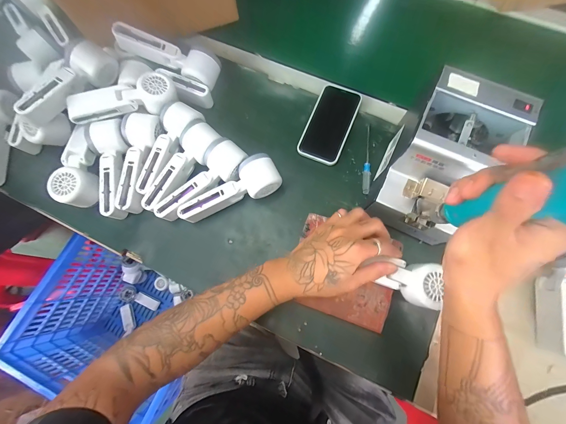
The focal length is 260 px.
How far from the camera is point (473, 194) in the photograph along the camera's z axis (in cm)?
22.4

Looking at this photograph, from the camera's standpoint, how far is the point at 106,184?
15.94 inches

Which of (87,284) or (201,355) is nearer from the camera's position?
(201,355)

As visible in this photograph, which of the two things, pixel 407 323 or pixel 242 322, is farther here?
pixel 407 323

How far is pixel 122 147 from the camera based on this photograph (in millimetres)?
417

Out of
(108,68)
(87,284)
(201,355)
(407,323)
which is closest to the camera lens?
(201,355)

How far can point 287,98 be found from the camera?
0.48 m

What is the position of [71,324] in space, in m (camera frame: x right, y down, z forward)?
(-0.744, 0.397, 0.900)

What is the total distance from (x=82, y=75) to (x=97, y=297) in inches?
33.95

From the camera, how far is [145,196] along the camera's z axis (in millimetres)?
397

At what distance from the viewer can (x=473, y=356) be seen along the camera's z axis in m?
0.24

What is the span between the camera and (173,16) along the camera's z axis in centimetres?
45.1

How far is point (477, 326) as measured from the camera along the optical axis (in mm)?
237

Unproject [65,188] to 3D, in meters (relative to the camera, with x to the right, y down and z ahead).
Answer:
(-0.331, -0.036, 0.389)

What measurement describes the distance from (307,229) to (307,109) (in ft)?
0.76

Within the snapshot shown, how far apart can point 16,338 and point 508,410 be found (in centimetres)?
109.2

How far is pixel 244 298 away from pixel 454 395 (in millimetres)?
239

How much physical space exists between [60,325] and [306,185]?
0.99 metres

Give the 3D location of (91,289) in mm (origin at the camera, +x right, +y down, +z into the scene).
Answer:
(-691, 279, 925)

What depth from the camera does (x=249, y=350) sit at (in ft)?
1.68

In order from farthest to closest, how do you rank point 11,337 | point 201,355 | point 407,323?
1. point 11,337
2. point 407,323
3. point 201,355

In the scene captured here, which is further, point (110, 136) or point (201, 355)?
point (110, 136)

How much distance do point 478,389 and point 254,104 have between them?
0.50m
